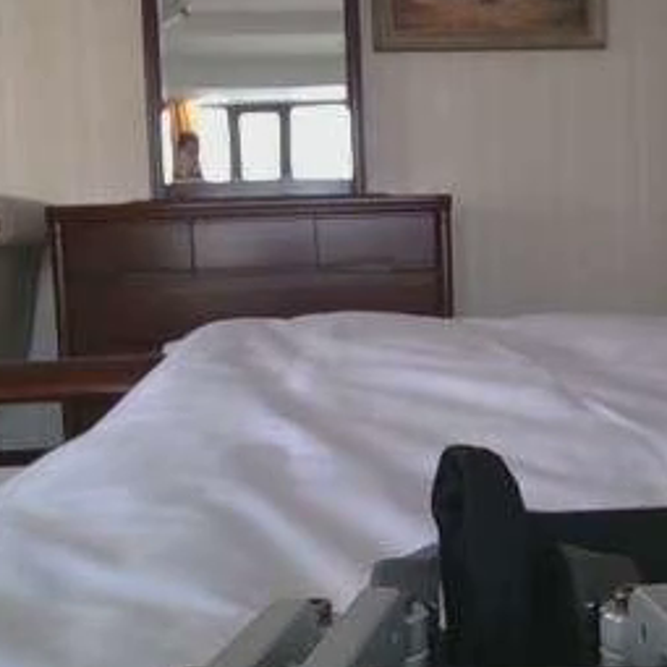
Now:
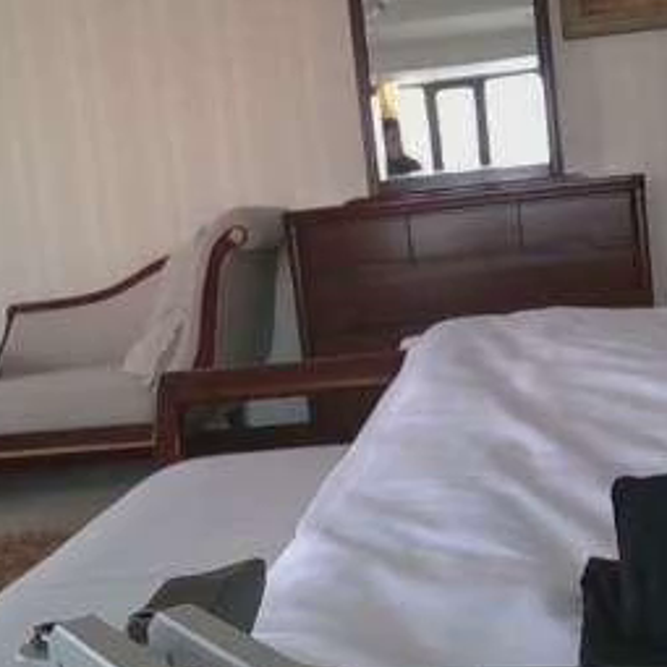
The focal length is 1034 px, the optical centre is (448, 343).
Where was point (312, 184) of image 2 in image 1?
[87, 184]
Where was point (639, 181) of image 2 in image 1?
[445, 202]
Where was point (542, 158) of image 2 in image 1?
[345, 176]
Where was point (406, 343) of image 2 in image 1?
[169, 347]
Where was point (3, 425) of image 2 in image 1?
out of view
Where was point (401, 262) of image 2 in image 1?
[183, 272]
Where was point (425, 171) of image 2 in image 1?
[218, 181]
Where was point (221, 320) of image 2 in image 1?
out of view
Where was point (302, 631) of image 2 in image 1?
out of view
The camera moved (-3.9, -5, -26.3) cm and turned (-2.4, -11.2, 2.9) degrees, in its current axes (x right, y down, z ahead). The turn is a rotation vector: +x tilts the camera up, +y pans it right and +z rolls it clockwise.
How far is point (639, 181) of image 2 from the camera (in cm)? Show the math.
Match in image 1: (445, 202)
Lens distortion: small
Without the rotation = (445, 202) rotated by (2.4, 11.2, -2.9) degrees = (642, 150)
Disparity in y = 150 - 181 = -31 px
Pixels from centre = 150 - 343 = -193 px
Depth = (focal length × move down - pixels from centre × move ahead) / disparity = (1034 × (-5) - (-193) × (-26.3)) / (-31) = (-5170 - 5075.9) / (-31) = -10245.9 / (-31) = 330.5 cm
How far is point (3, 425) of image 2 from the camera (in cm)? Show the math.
Match in image 1: out of view, so can't triangulate
Depth by eye ≈ 323.8 cm
